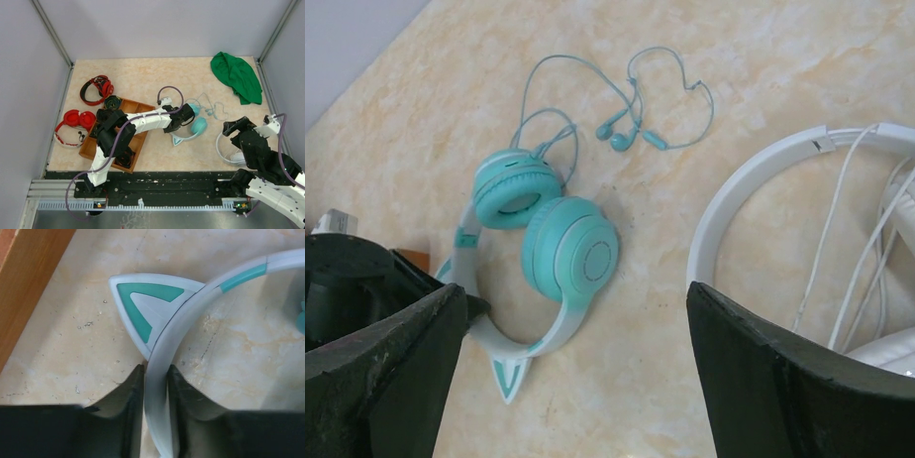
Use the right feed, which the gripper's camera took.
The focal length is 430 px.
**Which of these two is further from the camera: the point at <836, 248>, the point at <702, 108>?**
point at <702, 108>

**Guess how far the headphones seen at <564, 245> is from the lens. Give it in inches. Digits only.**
12.8

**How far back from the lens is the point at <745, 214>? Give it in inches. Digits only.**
13.2

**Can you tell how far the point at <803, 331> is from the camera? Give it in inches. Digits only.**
11.8

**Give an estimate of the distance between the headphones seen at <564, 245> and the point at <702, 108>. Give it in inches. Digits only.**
6.7

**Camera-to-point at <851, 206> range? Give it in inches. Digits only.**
11.9

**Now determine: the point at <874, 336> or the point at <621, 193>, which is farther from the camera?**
point at <621, 193>

